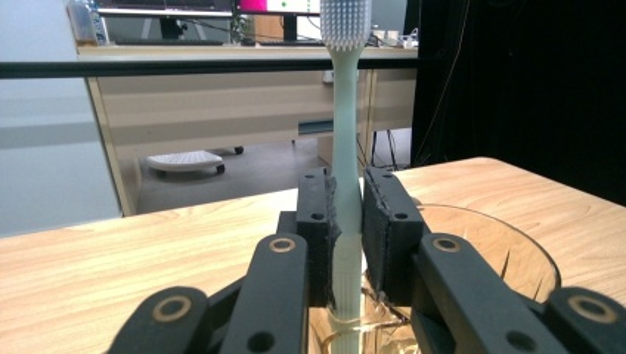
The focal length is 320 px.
<question>What's the camera depth reading for pixel (527, 201)?</question>
<answer>about 16.0 inches</answer>
<question>distance camera the cup located at (508, 255)</question>
<answer>about 6.3 inches</answer>
<question>Judging from the image, how far is pixel (201, 176) from the cup located at (508, 255)?</question>
<answer>about 80.1 inches</answer>
